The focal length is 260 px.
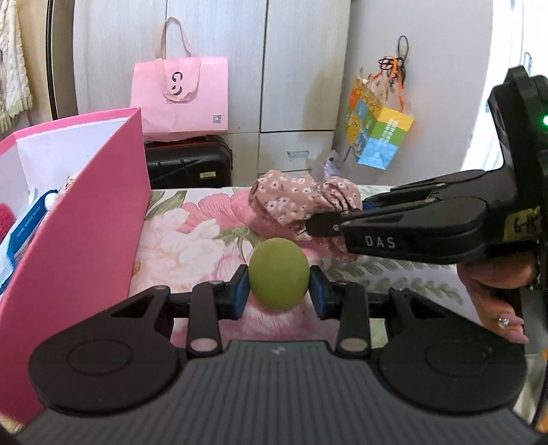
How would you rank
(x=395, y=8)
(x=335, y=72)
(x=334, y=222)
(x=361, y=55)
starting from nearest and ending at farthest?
1. (x=334, y=222)
2. (x=395, y=8)
3. (x=361, y=55)
4. (x=335, y=72)

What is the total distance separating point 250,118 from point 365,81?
0.447 metres

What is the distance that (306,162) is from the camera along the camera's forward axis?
44.69 inches

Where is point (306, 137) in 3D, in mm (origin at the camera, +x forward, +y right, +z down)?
(1059, 127, -317)

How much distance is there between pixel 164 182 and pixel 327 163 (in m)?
0.674

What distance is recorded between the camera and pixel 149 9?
0.562 metres

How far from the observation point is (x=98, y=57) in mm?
587

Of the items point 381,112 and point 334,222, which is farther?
point 381,112

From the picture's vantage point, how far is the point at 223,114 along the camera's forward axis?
730mm

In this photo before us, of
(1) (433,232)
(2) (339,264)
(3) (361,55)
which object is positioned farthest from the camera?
(3) (361,55)

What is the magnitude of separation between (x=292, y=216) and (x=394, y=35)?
0.810 meters

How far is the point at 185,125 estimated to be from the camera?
708mm

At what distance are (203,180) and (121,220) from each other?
594 millimetres

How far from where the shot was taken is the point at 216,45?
0.723 metres

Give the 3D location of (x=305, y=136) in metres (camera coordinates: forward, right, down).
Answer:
(1.054, 0.123, -0.320)

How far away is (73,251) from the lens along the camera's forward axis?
3.85 inches

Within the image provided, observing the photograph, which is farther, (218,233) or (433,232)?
(218,233)

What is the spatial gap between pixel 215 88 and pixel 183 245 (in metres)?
0.639

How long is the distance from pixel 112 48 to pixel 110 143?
2.602 feet

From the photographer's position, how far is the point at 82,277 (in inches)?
4.08

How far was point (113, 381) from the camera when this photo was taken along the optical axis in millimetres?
40

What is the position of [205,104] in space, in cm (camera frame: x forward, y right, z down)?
(71.0, -21.6, -32.6)

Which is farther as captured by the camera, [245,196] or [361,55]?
[361,55]
